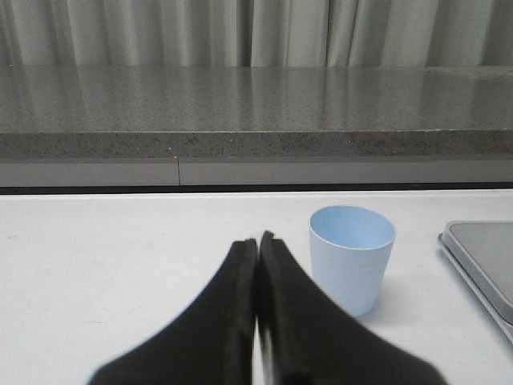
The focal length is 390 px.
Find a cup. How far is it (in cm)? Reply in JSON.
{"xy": [351, 237], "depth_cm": 39.5}
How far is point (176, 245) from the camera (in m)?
0.47
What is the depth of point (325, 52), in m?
1.16
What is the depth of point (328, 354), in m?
0.06
